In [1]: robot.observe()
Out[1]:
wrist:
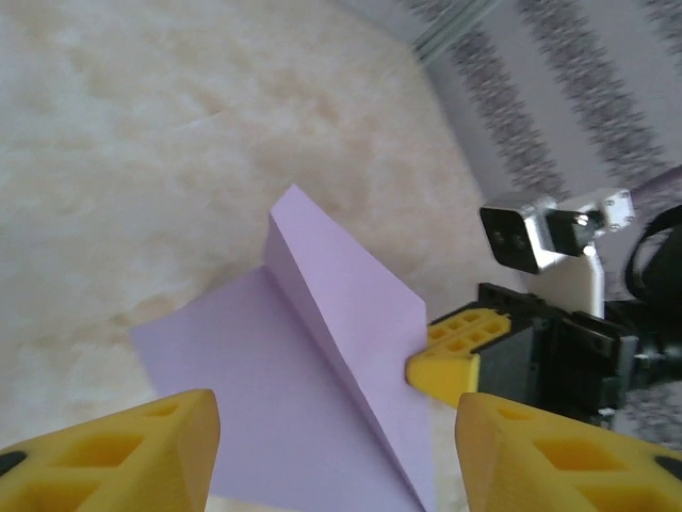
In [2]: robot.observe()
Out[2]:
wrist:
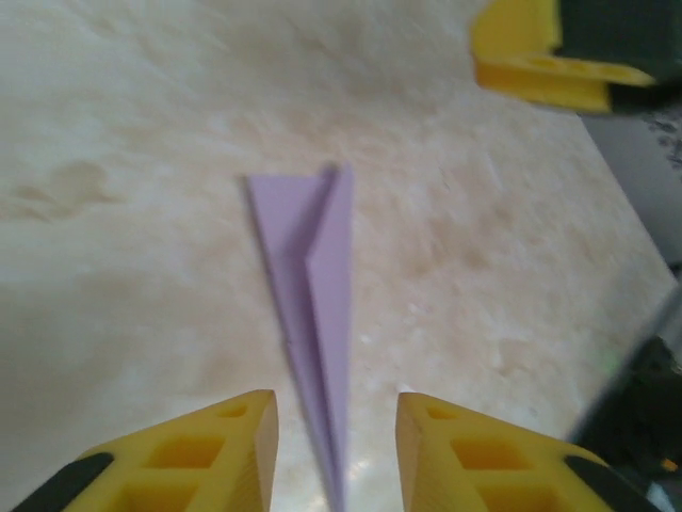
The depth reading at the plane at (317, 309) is 24 cm.
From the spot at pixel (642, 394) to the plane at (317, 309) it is 31 cm.
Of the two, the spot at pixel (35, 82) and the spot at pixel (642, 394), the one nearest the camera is the spot at pixel (35, 82).
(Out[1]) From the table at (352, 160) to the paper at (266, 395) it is 29 cm.
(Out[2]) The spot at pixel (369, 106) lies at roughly 34 cm from the camera.
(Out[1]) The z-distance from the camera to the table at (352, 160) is 47 cm.
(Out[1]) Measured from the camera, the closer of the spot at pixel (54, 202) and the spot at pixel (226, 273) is the spot at pixel (54, 202).
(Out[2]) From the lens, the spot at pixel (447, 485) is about 6 cm away.
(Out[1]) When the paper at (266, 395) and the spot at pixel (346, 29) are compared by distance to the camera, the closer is the paper at (266, 395).
